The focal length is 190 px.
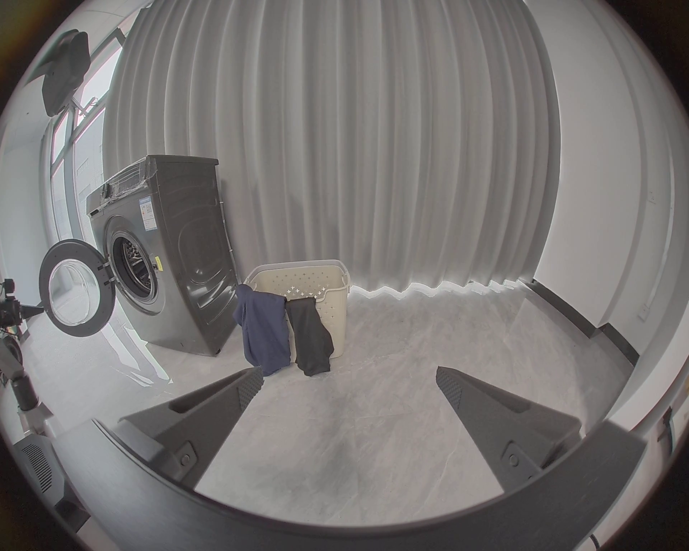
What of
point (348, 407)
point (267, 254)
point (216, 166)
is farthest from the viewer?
point (267, 254)

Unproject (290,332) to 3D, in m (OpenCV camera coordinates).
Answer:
(-0.188, 0.200, 0.622)

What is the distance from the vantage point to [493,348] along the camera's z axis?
73.7cm

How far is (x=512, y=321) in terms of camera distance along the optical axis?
0.88 metres

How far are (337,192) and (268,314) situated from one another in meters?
0.68

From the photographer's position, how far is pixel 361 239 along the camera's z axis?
107.8cm

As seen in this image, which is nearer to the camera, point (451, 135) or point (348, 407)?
point (348, 407)

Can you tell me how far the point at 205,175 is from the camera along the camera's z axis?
62.7cm

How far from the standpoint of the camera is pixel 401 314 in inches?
40.36

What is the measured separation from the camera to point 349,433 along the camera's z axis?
47.9cm

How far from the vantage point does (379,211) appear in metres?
0.97

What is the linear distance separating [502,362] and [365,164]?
3.905 feet

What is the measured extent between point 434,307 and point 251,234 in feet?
3.93

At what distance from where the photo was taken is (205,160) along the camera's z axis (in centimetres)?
60.6

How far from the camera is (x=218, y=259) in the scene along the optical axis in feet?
2.54

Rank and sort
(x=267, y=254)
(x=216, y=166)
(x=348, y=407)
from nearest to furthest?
1. (x=348, y=407)
2. (x=216, y=166)
3. (x=267, y=254)

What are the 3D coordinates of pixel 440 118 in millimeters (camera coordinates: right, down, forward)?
(524, -856, 759)

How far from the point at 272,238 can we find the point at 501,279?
66.29 inches

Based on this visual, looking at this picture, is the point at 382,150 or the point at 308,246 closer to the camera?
the point at 382,150

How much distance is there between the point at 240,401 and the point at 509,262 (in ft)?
5.48

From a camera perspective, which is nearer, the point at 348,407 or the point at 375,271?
the point at 348,407

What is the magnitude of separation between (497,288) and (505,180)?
824mm

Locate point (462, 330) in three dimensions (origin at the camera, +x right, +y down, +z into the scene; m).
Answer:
(0.625, 0.293, 0.872)
